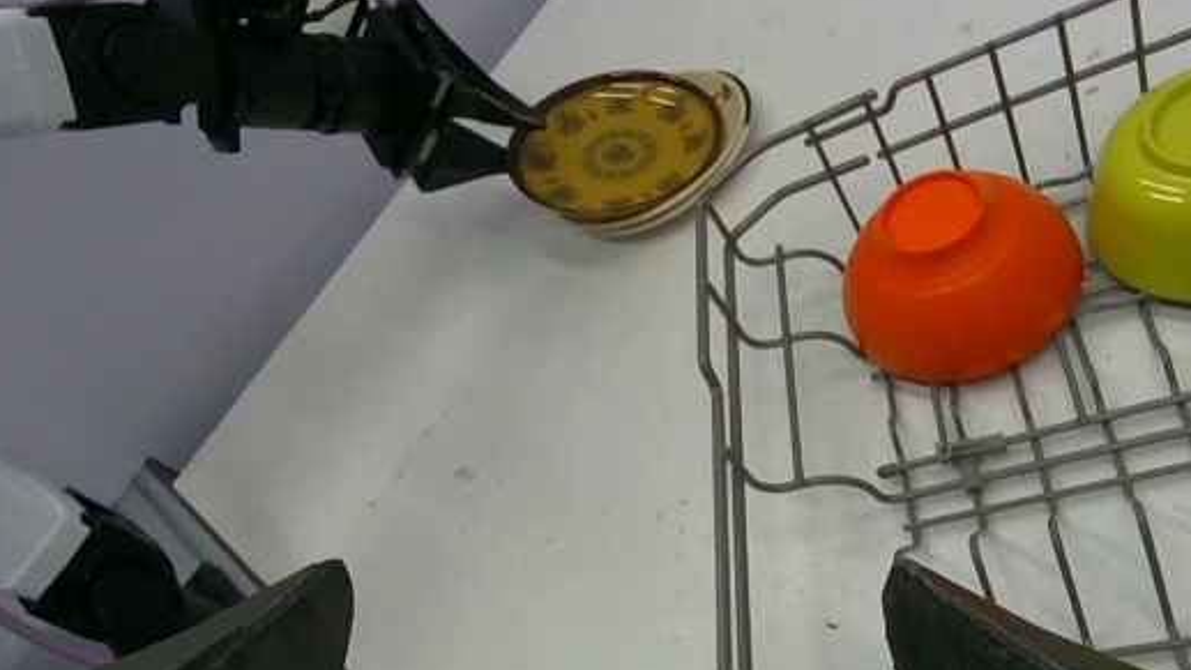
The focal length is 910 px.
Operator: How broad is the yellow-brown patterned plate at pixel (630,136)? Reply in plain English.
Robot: The physical width of the yellow-brown patterned plate at pixel (630,136) comes out to 14.7 cm.
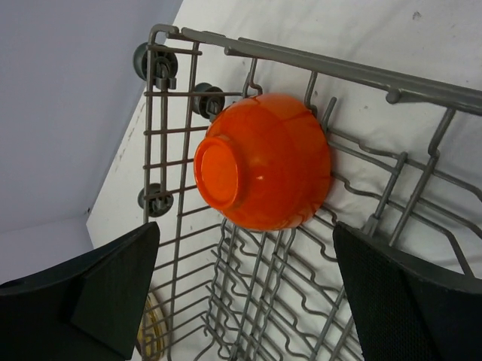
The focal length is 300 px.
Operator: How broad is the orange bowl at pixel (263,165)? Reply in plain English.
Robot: The physical width of the orange bowl at pixel (263,165) comes out to 9.8 cm.
